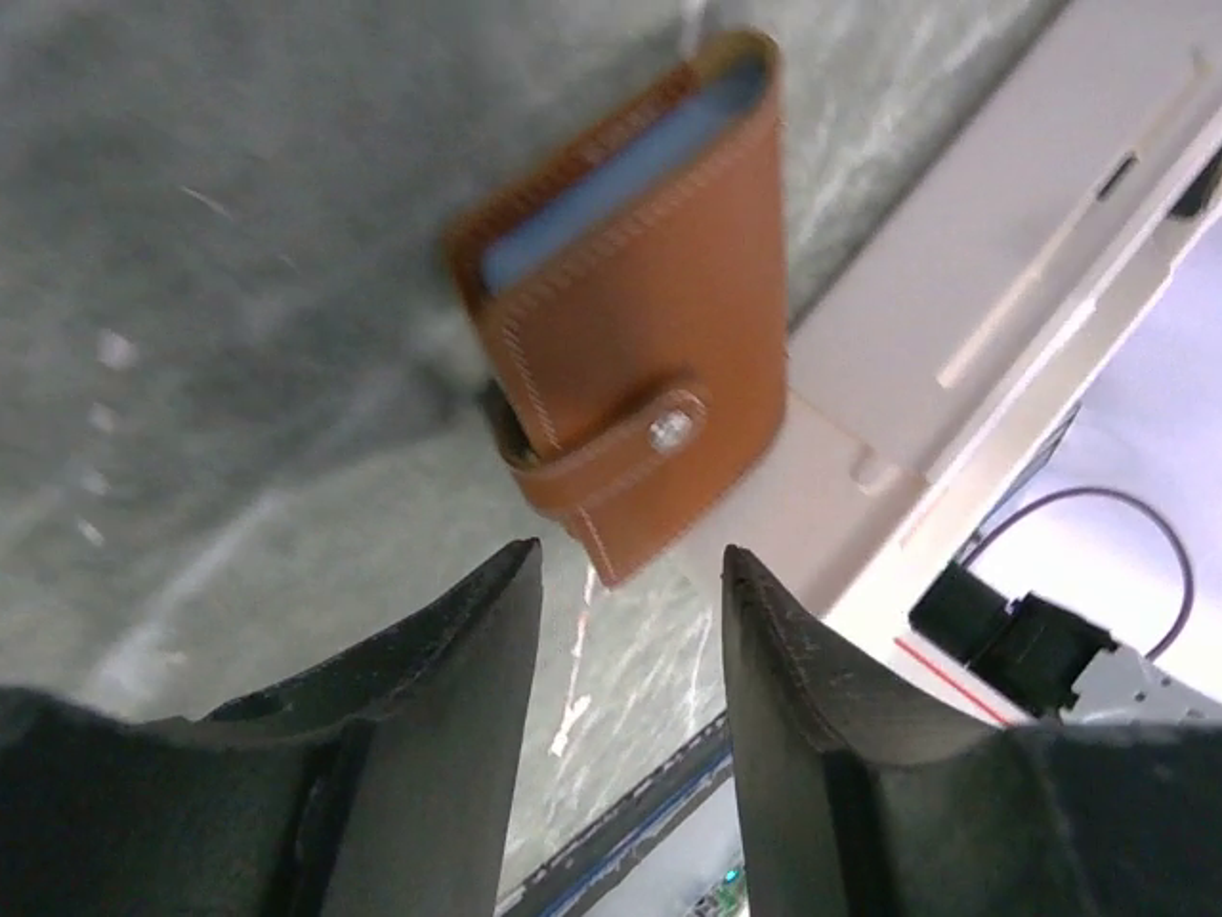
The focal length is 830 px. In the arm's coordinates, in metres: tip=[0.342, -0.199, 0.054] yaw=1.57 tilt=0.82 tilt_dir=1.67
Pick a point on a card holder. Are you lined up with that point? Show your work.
Card holder: pixel (617, 256)
Spot straight below the gripper: (540, 487)
Offset right in the picture: about 0.018 m
Offset up in the picture: about 0.047 m
Picture right, in the arm's axes = (cos(yaw), sin(yaw)) = (cos(1.57), sin(1.57)) = (0.001, 1.000)
Picture up, in the arm's axes = (-sin(yaw), cos(yaw)) = (-1.000, 0.001)
Move = offset right * picture right + offset up * picture up = 0.018 * (0.001, 1.000) + 0.047 * (-1.000, 0.001) = (-0.047, 0.018) m
New position = tip + move = (0.342, -0.199) + (-0.047, 0.018) = (0.295, -0.181) m
Distance to move = sqrt((-0.047)^2 + 0.018^2) = 0.050 m
Lined up (within 0.02 m)? 0.050 >= 0.02, so no
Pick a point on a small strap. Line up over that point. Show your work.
Small strap: pixel (568, 482)
Spot straight below the gripper: (540, 487)
Offset right in the picture: about 0.005 m
Offset up in the picture: about 0.000 m
Picture right, in the arm's axes = (cos(yaw), sin(yaw)) = (cos(1.57), sin(1.57)) = (0.001, 1.000)
Picture up, in the arm's axes = (-sin(yaw), cos(yaw)) = (-1.000, 0.001)
Move = offset right * picture right + offset up * picture up = 0.005 * (0.001, 1.000) + 0.000 * (-1.000, 0.001) = (0.000, 0.005) m
New position = tip + move = (0.342, -0.199) + (0.000, 0.005) = (0.342, -0.194) m
Distance to move = sqrt(0.000^2 + 0.005^2) = 0.005 m
Lined up before the move (within 0.02 m)? 0.005 < 0.02, so yes
